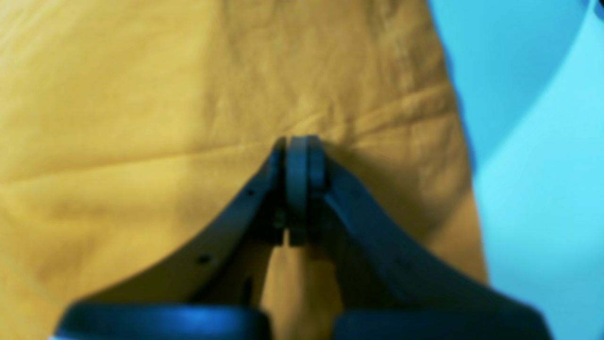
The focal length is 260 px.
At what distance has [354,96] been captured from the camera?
0.12 meters

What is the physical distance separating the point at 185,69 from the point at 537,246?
0.611 feet

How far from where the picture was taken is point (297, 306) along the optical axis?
0.386 ft

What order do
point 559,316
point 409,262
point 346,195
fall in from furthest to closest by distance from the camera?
point 559,316, point 346,195, point 409,262

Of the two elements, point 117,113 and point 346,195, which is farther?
point 117,113

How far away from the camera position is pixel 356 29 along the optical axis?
0.13 m

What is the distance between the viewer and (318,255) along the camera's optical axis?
0.12 meters

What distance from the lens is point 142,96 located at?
0.431ft

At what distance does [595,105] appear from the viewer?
11.5 cm

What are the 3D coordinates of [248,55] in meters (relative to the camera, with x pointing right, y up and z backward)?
(-0.027, 0.058, -0.131)

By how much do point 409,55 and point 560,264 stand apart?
117mm

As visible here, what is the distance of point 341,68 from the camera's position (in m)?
0.13

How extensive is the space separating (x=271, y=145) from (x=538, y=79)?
0.13 meters

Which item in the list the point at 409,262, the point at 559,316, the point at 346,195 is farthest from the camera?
the point at 559,316

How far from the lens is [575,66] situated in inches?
4.61

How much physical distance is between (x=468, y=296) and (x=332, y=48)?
11.7 cm

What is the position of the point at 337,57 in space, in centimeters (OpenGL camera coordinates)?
(1.7, 5.6, -12.8)

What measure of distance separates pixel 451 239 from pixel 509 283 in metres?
0.03

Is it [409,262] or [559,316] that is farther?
[559,316]

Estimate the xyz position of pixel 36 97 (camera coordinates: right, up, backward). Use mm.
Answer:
(-140, 38, -133)

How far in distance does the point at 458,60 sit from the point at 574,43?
0.05 meters

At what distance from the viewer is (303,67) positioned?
5.08 inches
